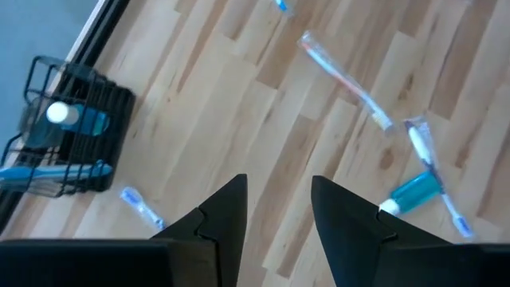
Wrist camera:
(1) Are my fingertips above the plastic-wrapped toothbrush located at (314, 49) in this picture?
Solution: no
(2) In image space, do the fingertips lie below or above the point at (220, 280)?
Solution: above
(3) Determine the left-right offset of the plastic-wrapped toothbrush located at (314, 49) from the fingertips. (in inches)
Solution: right 3.1 in
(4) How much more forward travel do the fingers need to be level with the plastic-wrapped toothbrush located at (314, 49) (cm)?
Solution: 33.8 cm
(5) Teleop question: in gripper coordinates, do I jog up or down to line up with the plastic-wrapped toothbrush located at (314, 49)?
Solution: up
